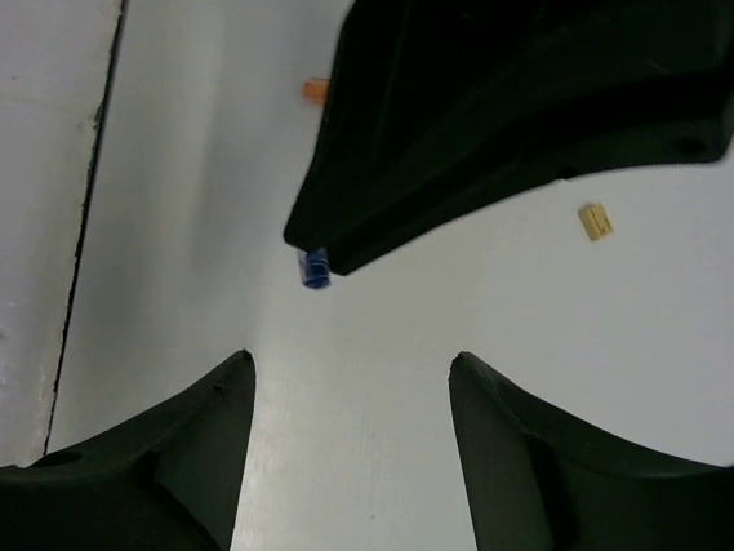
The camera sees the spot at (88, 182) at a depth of 36.4cm.
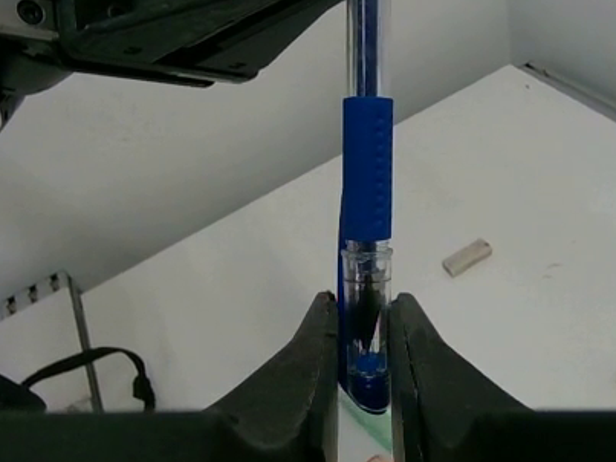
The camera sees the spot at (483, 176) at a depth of 73.4cm.
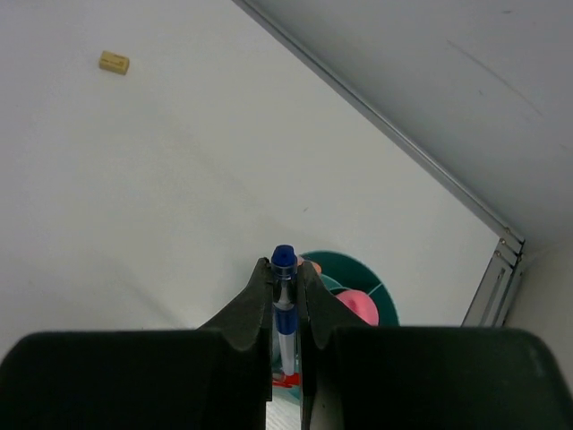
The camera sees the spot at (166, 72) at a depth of 50.0cm.
